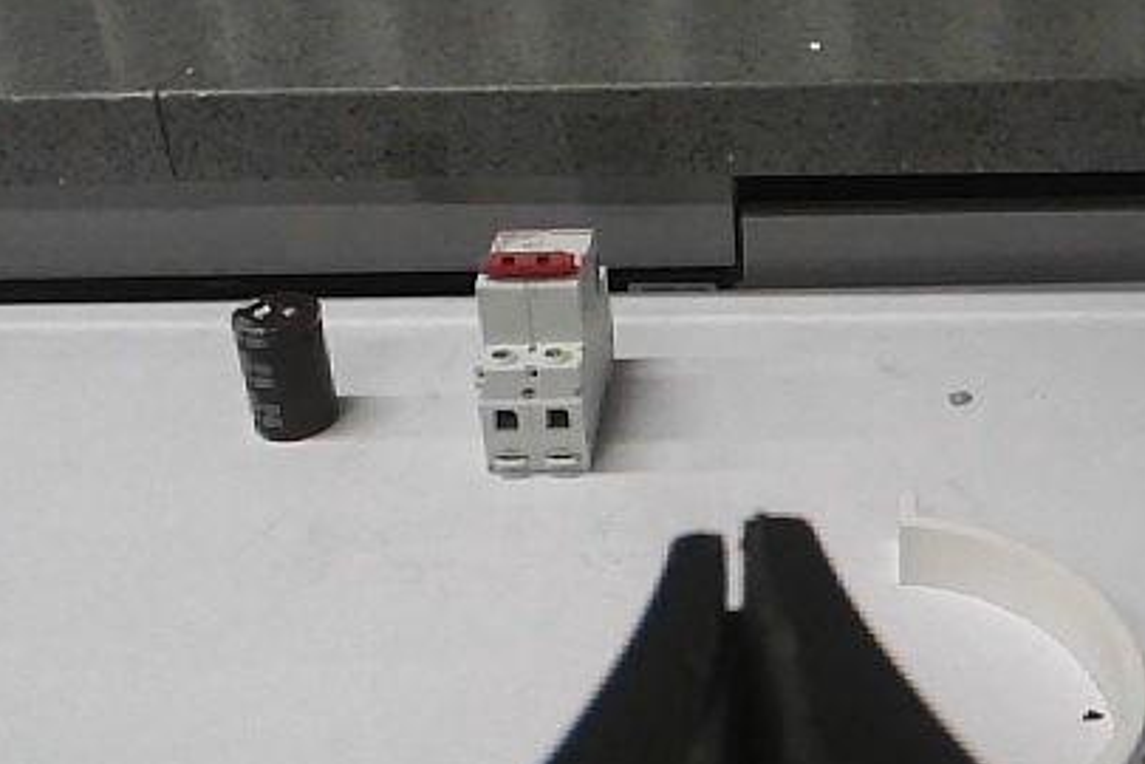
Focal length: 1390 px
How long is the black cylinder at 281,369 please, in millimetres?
approx. 53 millimetres
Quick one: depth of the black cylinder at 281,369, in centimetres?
approx. 49.2 centimetres
